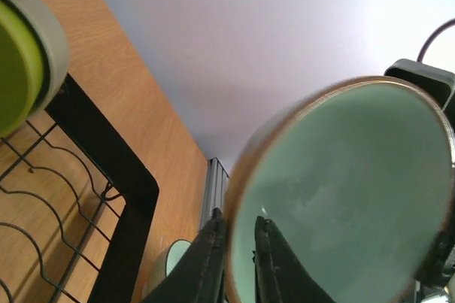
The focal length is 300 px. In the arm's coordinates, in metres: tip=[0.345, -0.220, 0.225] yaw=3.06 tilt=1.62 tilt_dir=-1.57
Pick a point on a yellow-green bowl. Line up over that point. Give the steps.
Yellow-green bowl: at (20, 53)
Spot straight below the gripper: (239, 235)
Error right in the image ≈ -0.112 m
Error up in the image ≈ 0.113 m
Image right, in the arm's axes = (cos(yaw), sin(yaw)) = (cos(3.06), sin(3.06)) = (-0.997, 0.082)
Image up, in the arm's axes = (-sin(yaw), cos(yaw)) = (-0.082, -0.997)
Move = error right * image right + error up * image up = -0.112 * (-0.997, 0.082) + 0.113 * (-0.082, -0.997) = (0.102, -0.122) m
New position = tip + move = (0.345, -0.220) + (0.102, -0.122) = (0.447, -0.342) m
Distance to move = sqrt(0.102^2 + (-0.122)^2) = 0.159 m
Already lined up (within 0.02 m)? 0.159 >= 0.02, so no
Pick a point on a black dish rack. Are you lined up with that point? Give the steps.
Black dish rack: at (74, 113)
Spot straight below the gripper: (239, 235)
Error right in the image ≈ -0.067 m
Error up in the image ≈ 0.221 m
Image right, in the arm's axes = (cos(yaw), sin(yaw)) = (cos(3.06), sin(3.06)) = (-0.997, 0.082)
Image up, in the arm's axes = (-sin(yaw), cos(yaw)) = (-0.082, -0.997)
Move = error right * image right + error up * image up = -0.067 * (-0.997, 0.082) + 0.221 * (-0.082, -0.997) = (0.049, -0.226) m
New position = tip + move = (0.345, -0.220) + (0.049, -0.226) = (0.394, -0.446) m
Distance to move = sqrt(0.049^2 + (-0.226)^2) = 0.231 m
Lined up (within 0.02 m)? 0.231 >= 0.02, so no
